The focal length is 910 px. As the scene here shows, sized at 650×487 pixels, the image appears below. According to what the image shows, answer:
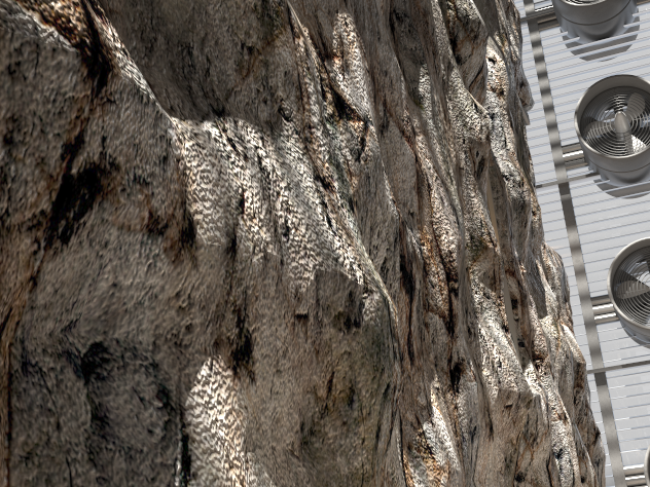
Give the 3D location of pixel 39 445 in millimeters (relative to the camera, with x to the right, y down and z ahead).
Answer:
(-666, 473, 2197)

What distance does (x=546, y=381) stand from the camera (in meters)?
9.79

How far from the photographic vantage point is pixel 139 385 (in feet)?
8.36

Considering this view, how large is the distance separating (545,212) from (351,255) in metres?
14.1

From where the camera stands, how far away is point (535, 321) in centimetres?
996

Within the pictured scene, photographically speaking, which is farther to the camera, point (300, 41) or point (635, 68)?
point (635, 68)

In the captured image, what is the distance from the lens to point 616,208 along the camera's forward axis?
16.6 m

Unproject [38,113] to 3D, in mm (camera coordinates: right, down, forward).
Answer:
(-667, -305, 2185)

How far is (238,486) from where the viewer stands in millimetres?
2692

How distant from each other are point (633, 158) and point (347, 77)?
38.7ft

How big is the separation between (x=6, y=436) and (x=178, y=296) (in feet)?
2.39

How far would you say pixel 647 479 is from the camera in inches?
554

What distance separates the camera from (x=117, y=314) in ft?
8.45

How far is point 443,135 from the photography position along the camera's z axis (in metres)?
7.10

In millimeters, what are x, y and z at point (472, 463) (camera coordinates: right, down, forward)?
(979, 1462, 6001)

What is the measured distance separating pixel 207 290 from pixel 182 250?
167 mm

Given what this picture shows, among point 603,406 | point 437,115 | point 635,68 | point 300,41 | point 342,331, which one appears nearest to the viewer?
point 342,331

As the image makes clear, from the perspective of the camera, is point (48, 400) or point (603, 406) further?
point (603, 406)

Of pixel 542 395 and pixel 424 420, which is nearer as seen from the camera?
pixel 424 420

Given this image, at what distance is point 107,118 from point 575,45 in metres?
16.8

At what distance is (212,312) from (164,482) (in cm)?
58

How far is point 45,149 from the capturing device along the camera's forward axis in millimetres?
2215

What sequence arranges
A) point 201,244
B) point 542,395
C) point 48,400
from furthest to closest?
point 542,395
point 201,244
point 48,400
